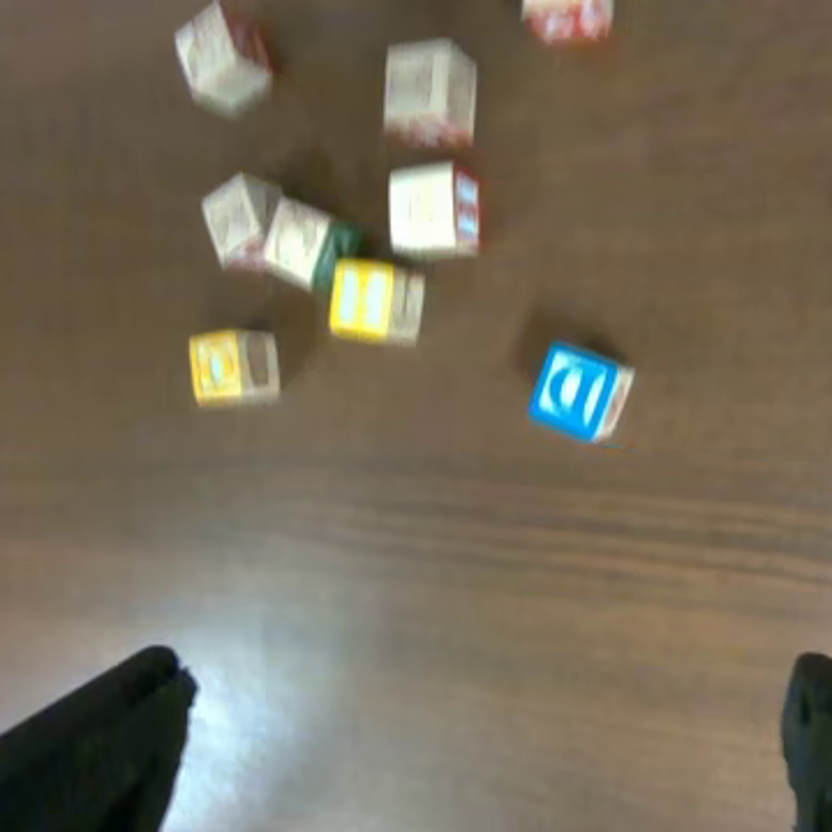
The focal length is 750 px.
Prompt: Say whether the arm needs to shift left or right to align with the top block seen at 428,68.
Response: Left.

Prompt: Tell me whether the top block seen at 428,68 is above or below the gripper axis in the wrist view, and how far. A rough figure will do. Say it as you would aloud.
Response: Seventy-three millimetres up.

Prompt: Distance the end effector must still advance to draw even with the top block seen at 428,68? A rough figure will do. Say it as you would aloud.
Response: Two hundred seventy-four millimetres.

